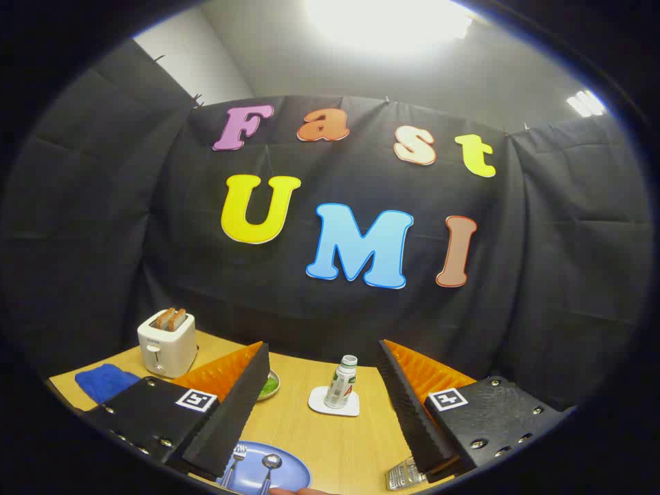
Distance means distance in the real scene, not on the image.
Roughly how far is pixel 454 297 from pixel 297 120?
1062 millimetres

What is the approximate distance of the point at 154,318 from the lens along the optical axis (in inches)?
17.88

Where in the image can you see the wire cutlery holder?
(403, 474)

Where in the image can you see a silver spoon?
(271, 463)

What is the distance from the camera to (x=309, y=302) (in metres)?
0.769

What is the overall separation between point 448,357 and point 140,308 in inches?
57.95

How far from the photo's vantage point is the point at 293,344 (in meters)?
0.760

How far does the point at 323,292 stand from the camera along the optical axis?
76.8 centimetres

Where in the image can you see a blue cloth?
[102,383]

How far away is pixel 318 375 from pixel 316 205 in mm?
671

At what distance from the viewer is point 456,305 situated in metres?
0.721

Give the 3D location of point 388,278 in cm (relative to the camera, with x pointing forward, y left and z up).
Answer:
(75.2, -20.3, -12.0)

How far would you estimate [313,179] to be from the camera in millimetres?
816

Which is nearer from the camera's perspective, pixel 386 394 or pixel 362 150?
pixel 386 394

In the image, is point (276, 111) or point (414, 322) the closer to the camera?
point (414, 322)

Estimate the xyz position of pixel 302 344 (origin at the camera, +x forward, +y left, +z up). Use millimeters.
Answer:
(757, 100, -411)

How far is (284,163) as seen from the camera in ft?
2.742

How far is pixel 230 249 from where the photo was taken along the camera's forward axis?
2.669ft

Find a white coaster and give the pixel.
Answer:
(318, 403)

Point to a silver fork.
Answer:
(236, 454)

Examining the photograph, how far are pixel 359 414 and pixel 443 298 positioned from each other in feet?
1.748

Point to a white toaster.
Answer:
(167, 342)

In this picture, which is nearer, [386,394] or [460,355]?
[386,394]
